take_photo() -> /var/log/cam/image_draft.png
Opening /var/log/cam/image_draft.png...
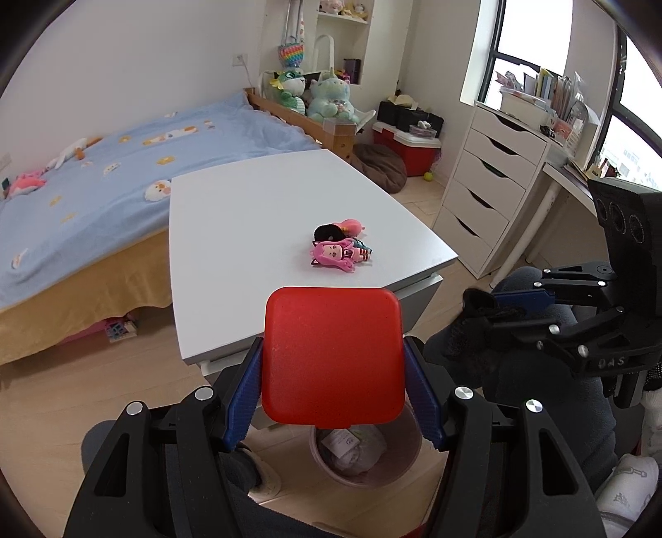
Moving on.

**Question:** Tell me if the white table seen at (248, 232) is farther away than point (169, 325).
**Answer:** no

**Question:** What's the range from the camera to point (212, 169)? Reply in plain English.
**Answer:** The scene depth at point (212, 169) is 423 mm.

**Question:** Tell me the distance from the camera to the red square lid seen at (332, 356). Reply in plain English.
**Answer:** The red square lid seen at (332, 356) sits 103 mm from the camera.

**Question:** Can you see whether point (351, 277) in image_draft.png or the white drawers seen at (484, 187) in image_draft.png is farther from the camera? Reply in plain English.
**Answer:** Between point (351, 277) in image_draft.png and the white drawers seen at (484, 187) in image_draft.png, the greater distance from the camera belongs to the white drawers seen at (484, 187) in image_draft.png.

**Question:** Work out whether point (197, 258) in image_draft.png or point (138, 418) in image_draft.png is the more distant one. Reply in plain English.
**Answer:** Between point (138, 418) in image_draft.png and point (197, 258) in image_draft.png, the one that lies farther from the camera is point (197, 258) in image_draft.png.

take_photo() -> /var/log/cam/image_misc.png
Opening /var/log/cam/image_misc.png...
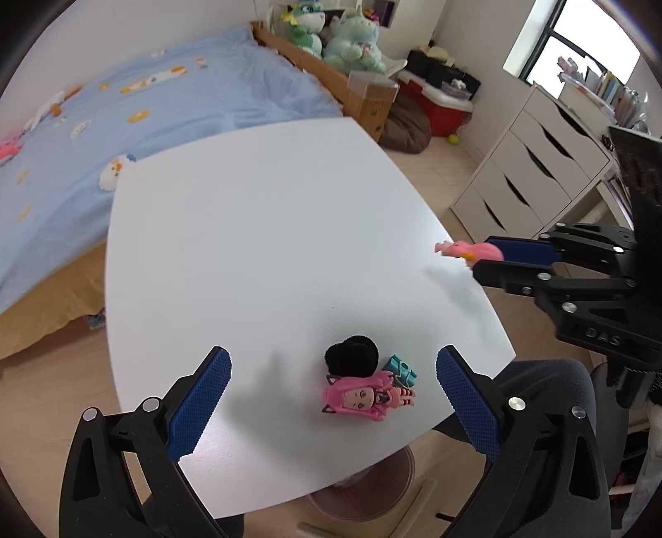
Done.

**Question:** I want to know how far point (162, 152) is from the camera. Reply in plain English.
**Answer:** The range from the camera to point (162, 152) is 243 mm.

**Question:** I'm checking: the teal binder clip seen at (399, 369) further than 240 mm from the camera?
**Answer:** no

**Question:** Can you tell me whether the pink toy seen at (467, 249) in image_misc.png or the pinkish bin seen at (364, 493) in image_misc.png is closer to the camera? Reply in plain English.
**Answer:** Depth-wise, of the pink toy seen at (467, 249) in image_misc.png and the pinkish bin seen at (364, 493) in image_misc.png, the nearer is the pink toy.

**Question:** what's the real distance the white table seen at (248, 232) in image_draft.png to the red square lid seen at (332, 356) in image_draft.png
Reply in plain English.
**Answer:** The 3D distance between the white table seen at (248, 232) in image_draft.png and the red square lid seen at (332, 356) in image_draft.png comes to 245 mm.

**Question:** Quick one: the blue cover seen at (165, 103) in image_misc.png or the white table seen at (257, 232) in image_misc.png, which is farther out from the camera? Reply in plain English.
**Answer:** Between the white table seen at (257, 232) in image_misc.png and the blue cover seen at (165, 103) in image_misc.png, the more distant from the lens is the blue cover.

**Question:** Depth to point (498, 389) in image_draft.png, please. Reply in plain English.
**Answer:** The z-distance from the camera to point (498, 389) in image_draft.png is 265 mm.

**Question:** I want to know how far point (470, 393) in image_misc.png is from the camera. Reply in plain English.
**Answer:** Point (470, 393) in image_misc.png is at a depth of 76 mm.

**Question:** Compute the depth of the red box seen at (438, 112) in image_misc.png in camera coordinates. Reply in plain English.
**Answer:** Seen from the camera, the red box seen at (438, 112) in image_misc.png lies at a depth of 1115 mm.

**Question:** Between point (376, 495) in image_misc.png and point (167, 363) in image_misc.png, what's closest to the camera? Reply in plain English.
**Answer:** Looking at point (376, 495) in image_misc.png and point (167, 363) in image_misc.png, the camera sits closer to point (167, 363) in image_misc.png.

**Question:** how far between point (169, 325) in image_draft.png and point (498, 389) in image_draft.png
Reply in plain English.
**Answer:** The vector from point (169, 325) in image_draft.png to point (498, 389) in image_draft.png has a length of 888 mm.

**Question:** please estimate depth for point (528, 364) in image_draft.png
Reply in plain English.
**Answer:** The distance from the camera to point (528, 364) in image_draft.png is 223 mm.

